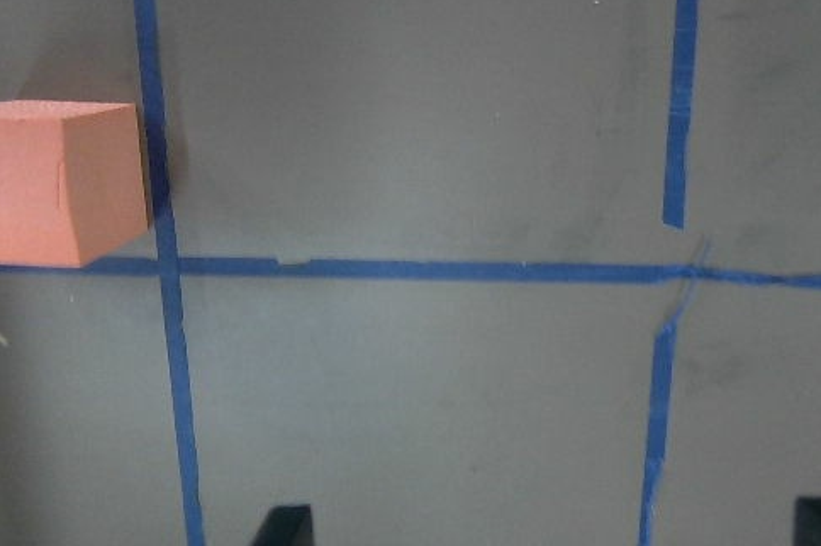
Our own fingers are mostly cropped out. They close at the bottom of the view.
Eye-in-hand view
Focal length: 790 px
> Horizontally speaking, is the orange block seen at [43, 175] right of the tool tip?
no
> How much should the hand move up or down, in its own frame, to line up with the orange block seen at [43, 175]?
up: 6.6 centimetres
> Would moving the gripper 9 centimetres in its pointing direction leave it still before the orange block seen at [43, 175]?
yes
